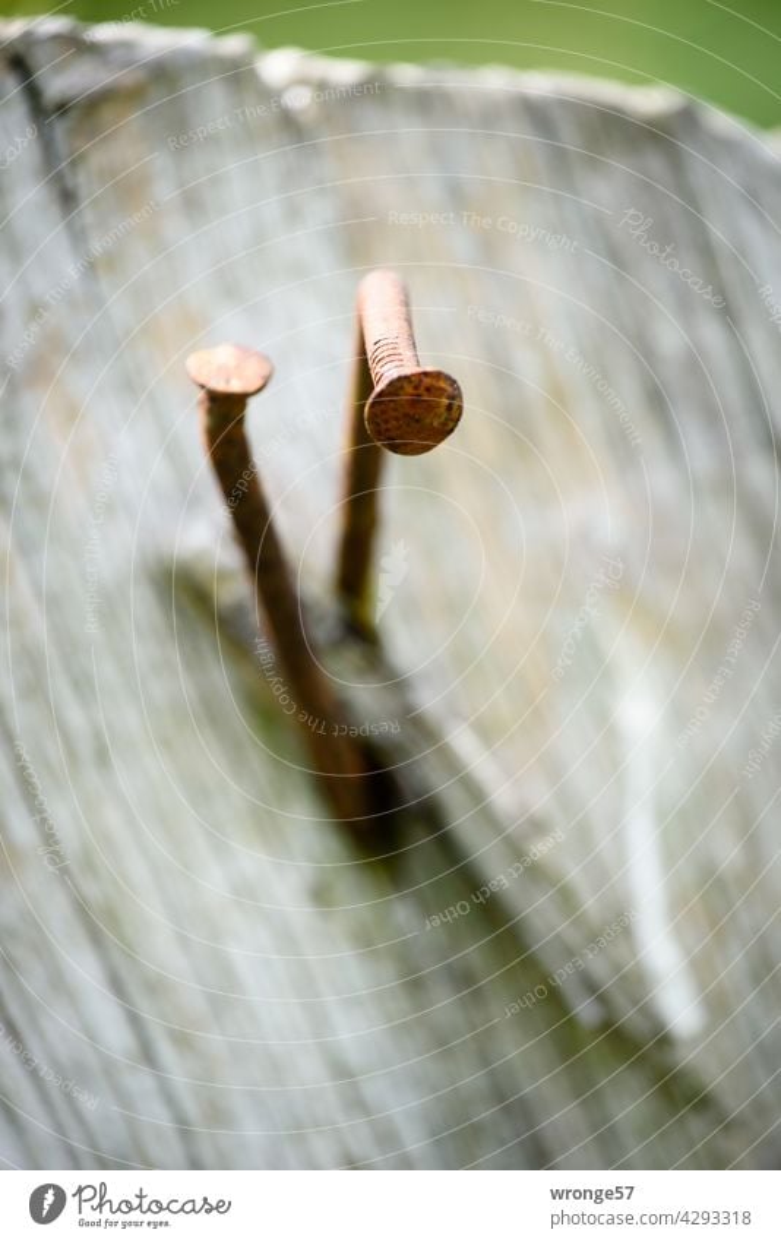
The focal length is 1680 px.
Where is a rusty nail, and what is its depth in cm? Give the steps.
Location: (269, 565)
Endpoints: (208, 350), (348, 815)
Span in pixels = sqrt((348 - 208)^2 + (815 - 350)^2) = 486 px
True span: about 4.8 cm
Distance = focal length * true span / span in pixels = 1680 * 4.8 / 486 = 16.6 cm
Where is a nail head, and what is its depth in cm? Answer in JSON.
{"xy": [414, 411], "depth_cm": 13.8}
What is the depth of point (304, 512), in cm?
18.7
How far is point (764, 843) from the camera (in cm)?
20.1
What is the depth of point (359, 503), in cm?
16.9
